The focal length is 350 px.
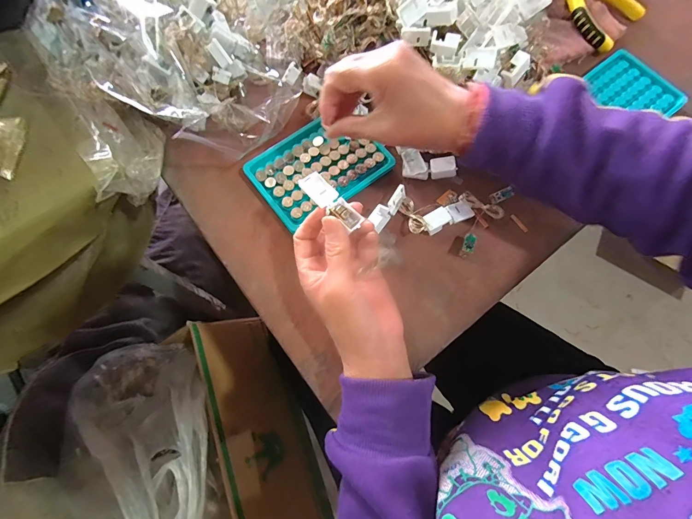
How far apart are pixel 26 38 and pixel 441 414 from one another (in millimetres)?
712

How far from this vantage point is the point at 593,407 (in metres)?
0.24

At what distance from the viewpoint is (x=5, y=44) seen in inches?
15.30

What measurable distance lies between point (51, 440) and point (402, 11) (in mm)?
811

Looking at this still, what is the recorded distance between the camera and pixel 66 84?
0.37m

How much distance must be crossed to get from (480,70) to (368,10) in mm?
125

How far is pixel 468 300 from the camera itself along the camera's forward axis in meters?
0.33

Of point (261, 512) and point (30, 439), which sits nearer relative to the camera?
point (261, 512)

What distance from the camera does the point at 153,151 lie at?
38.2 centimetres

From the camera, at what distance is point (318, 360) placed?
31.2cm

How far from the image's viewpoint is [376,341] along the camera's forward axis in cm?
26.4

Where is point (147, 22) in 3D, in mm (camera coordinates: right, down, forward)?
(-211, -251, 374)

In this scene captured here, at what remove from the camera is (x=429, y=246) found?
13.71 inches

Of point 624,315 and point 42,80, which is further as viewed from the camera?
point 624,315

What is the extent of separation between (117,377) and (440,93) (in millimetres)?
645

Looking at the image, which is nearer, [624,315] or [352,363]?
[352,363]

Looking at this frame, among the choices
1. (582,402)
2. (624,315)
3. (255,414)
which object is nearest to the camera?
(582,402)

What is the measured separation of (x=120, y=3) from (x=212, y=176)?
20.5 cm

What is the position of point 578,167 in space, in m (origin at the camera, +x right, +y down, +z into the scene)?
(0.169, -0.067, 0.255)

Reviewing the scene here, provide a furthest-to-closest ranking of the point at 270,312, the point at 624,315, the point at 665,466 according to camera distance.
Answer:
the point at 624,315 > the point at 270,312 > the point at 665,466

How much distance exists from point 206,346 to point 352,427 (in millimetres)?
359

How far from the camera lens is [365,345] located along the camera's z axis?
261mm

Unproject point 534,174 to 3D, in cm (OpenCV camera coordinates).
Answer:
(14.7, -6.6, 27.5)
